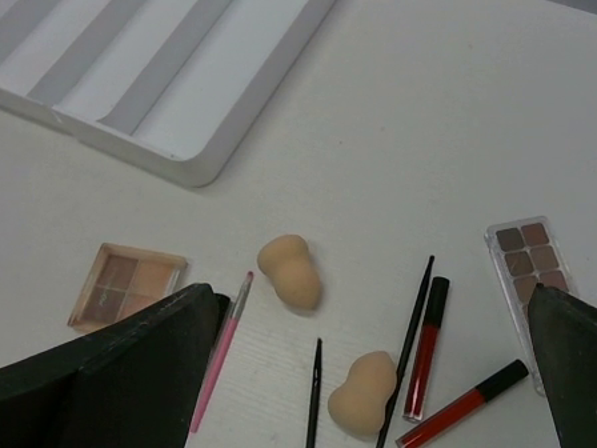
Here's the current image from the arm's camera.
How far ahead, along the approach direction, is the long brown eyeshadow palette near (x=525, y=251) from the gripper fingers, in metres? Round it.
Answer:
0.17 metres ahead.
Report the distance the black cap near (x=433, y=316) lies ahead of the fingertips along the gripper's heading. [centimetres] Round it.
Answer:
The black cap near (x=433, y=316): 11 centimetres.
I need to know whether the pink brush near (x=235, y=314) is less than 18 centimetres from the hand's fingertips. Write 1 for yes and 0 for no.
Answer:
0
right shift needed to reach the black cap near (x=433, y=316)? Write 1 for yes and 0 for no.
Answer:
1
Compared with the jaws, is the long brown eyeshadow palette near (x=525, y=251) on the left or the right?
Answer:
Hmm, right.
